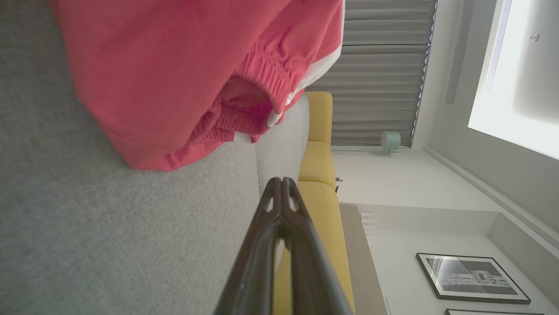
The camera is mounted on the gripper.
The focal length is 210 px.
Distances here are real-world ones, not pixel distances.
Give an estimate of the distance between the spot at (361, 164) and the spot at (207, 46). It comes to 122.1 in.
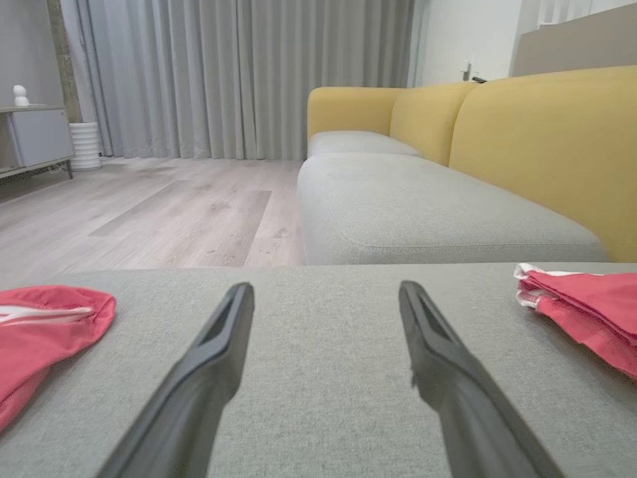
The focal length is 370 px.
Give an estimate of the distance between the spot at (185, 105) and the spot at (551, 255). It comes to 139.9 in.
